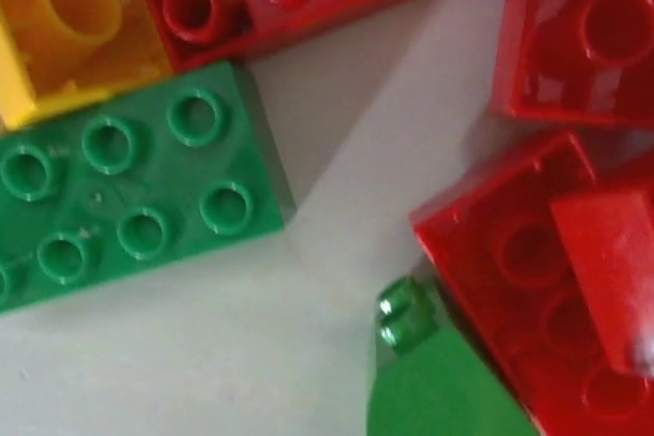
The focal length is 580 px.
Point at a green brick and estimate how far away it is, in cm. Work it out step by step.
Location: (144, 180)
Edge pixels: (79, 113), (132, 274)
Size in pixels = √((132 - 79)² + (274 - 113)²) = 169 px
Physical size ≈ 3.0 cm
Distance = focal length × physical size / size in pixels = 580 × 3.0 / 169 = 10.3 cm
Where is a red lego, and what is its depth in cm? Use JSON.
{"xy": [618, 8], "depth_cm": 9.1}
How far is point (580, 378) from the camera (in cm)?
10.9
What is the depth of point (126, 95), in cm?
9.8
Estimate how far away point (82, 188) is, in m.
0.103
